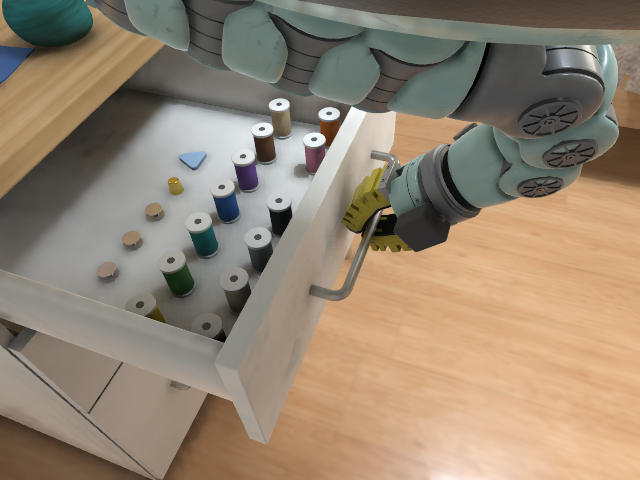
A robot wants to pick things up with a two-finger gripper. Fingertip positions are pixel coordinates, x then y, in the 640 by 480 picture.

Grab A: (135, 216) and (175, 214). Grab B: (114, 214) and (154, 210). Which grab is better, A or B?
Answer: A

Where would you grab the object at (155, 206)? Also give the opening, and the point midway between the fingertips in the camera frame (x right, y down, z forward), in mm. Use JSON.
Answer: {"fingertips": [[138, 220], [171, 208]], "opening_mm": 41, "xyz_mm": [-198, -31, 590]}

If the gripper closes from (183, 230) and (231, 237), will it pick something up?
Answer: Yes

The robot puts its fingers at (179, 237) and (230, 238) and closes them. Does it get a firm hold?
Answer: Yes

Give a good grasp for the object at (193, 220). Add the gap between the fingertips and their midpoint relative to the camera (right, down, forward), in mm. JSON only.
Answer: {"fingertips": [[182, 247], [225, 232]], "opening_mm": 49, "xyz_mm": [-128, 0, 540]}

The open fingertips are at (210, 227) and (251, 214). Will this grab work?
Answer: No

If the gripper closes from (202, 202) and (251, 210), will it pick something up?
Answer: Yes

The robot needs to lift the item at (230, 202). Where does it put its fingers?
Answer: [[206, 211], [247, 200]]

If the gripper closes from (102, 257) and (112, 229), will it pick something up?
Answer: No

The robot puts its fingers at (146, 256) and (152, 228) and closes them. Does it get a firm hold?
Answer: No

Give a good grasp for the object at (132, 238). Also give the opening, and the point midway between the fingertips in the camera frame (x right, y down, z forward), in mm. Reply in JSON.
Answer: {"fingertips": [[116, 250], [150, 234]], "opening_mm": 41, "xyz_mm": [-214, 3, 562]}

